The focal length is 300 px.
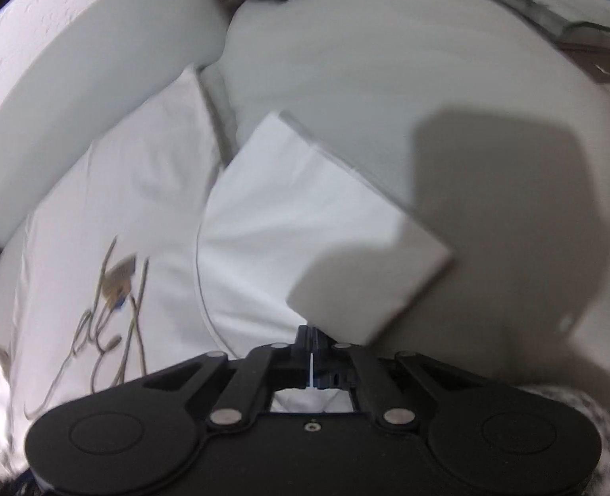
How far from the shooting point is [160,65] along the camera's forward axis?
1.303ft

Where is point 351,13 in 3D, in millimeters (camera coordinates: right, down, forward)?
(39, -211, 202)

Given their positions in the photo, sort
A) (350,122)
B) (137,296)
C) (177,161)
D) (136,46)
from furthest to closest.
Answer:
(136,46) → (177,161) → (137,296) → (350,122)

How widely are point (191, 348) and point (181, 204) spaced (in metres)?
0.131

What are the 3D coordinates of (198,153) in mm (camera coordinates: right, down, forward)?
(-108, -97, 277)

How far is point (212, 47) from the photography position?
40.0cm

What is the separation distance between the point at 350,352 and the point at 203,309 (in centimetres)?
11.8

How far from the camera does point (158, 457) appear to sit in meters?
0.039

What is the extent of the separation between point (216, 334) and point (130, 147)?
32.8cm

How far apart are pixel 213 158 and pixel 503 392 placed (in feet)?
0.911

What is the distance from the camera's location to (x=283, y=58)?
0.794ft

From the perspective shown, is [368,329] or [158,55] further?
[158,55]

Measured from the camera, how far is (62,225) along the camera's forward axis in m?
0.336

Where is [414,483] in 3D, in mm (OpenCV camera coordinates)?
(18, 39, 35)

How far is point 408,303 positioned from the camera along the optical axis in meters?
0.129

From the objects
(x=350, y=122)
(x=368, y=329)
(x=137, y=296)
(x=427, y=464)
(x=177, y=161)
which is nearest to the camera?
(x=427, y=464)

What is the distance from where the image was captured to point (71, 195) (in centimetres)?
36.8

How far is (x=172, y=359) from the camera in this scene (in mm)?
170

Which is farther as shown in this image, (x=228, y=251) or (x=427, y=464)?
(x=228, y=251)

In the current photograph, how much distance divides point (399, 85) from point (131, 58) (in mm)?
484

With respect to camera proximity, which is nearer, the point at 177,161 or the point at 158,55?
the point at 177,161

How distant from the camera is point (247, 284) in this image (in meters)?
0.174

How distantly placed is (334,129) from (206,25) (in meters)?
0.405
